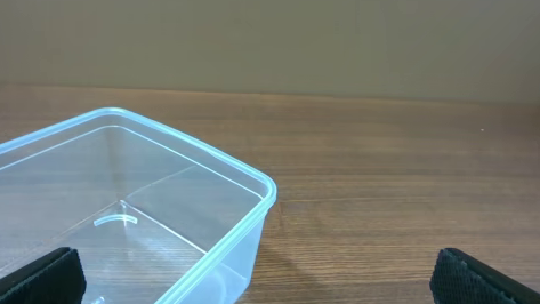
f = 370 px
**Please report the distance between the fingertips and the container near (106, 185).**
0.30 meters

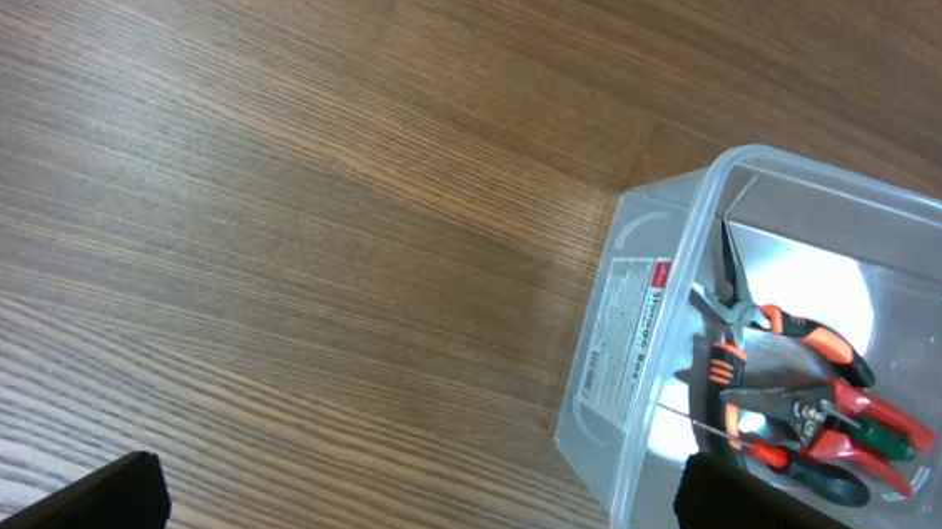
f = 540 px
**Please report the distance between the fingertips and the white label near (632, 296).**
0.20 meters

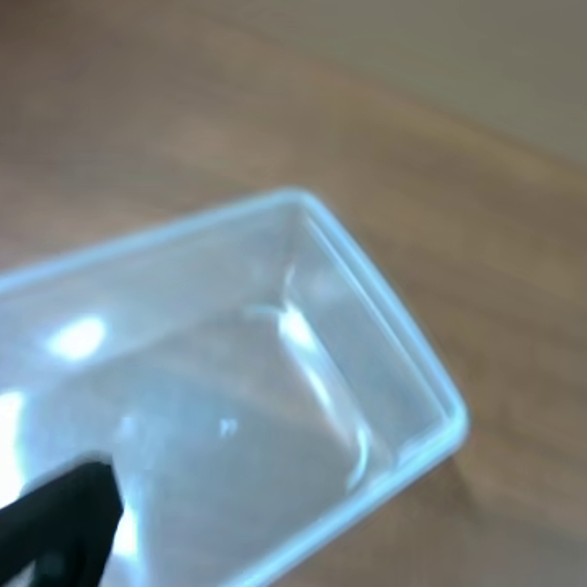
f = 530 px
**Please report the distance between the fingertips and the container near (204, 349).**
0.31 meters

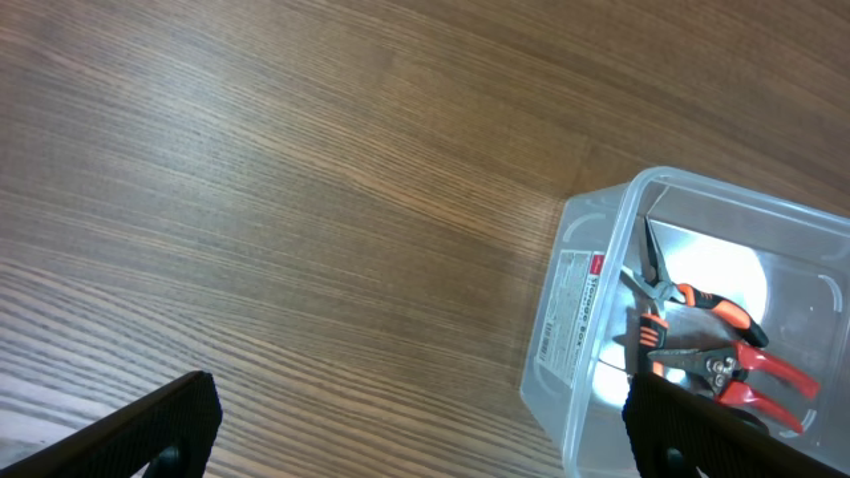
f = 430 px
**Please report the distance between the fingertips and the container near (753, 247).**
0.38 meters

